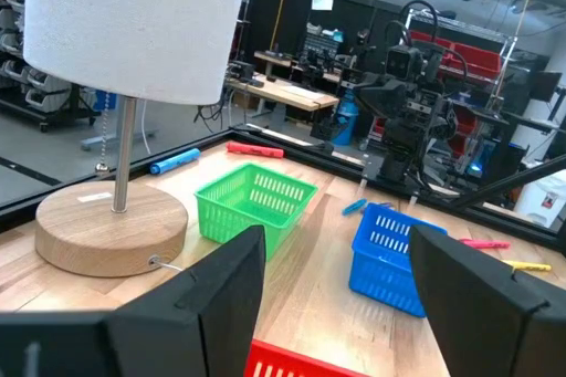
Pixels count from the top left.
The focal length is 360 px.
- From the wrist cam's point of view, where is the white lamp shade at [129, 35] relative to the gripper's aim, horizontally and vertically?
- 14.2 centimetres left, then 6.7 centimetres up
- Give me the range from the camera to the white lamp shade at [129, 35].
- 26.1 centimetres
